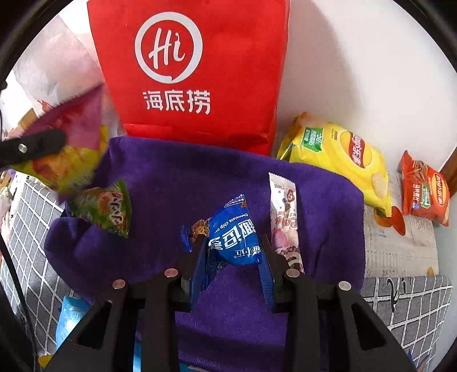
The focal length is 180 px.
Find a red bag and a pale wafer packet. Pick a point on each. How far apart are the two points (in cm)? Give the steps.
Red bag: pixel (188, 71), depth ≈ 14.0 cm
Pale wafer packet: pixel (284, 217), depth ≈ 15.4 cm
Gap in the image plane ≈ 16.7 cm
Depth gap = 15.4 − 14.0 = 1.4 cm
Straight-line distance = √(gap in the image plane² + depth gap²) = √(16.7² + 1.4²) = 16.8 cm
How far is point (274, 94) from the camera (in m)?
0.137
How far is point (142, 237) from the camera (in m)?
0.167
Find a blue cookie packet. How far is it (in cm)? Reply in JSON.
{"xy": [230, 234], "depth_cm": 10.7}
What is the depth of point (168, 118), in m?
0.194
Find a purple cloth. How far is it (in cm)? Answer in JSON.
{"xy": [177, 185], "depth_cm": 20.5}
